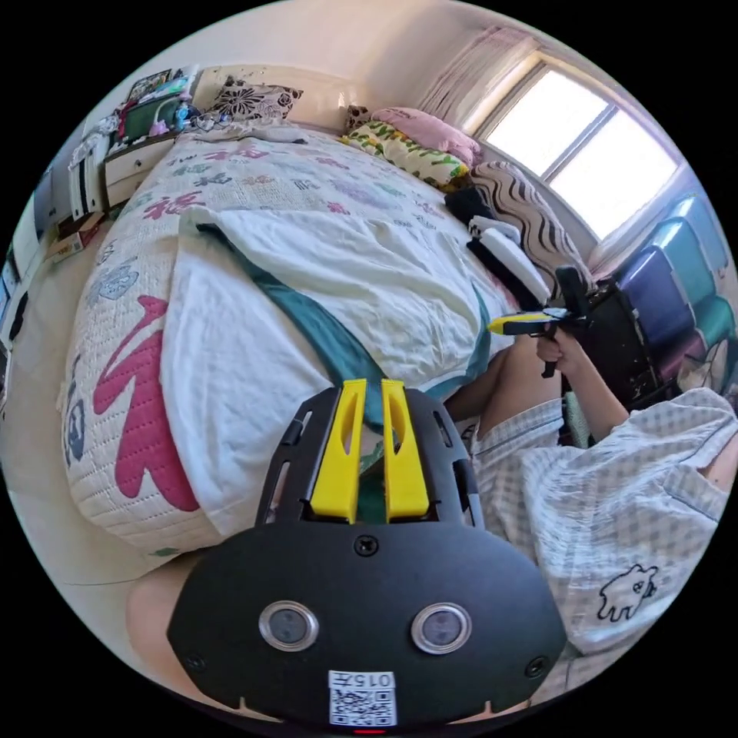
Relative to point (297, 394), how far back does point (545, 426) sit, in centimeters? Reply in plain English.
By about 23.3 centimeters.
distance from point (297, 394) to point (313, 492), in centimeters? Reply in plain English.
Somewhere around 9.8 centimeters.
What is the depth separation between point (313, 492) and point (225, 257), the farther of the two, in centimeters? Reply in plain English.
Something like 11.8 centimeters.
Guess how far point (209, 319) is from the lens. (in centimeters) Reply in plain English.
Roughly 13.9 centimeters from the viewpoint.
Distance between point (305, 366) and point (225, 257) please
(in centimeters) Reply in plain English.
Estimated: 16.7 centimeters.
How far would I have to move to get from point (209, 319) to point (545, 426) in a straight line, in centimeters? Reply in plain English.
Best guess: 59.7 centimeters.
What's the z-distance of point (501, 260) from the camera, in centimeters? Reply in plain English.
49.7 centimeters, roughly.
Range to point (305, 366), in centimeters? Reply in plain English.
Around 16.3 centimeters.
